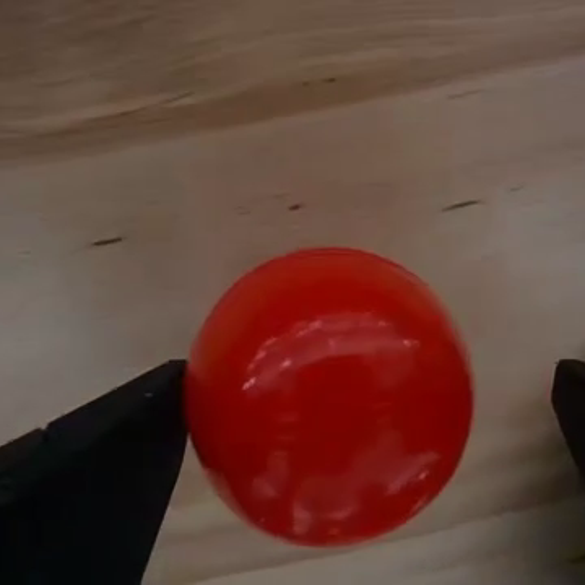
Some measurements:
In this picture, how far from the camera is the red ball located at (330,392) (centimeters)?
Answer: 8.7 centimeters
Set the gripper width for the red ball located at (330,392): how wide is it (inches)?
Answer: 2.0 inches
